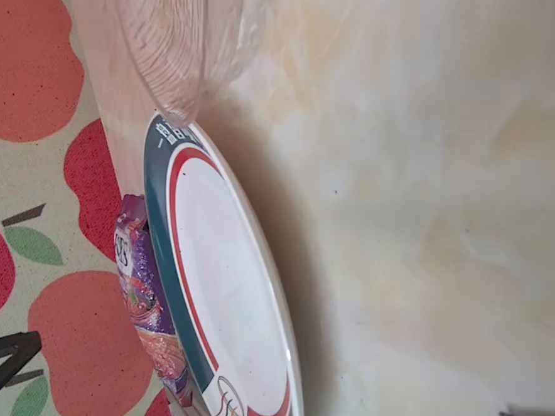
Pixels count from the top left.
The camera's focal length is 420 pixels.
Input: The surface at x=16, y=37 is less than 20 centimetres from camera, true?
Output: No.
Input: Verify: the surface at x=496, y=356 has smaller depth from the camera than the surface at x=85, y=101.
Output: Yes.
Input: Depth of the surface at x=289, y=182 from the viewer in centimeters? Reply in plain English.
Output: Estimated at 15.3 centimetres.
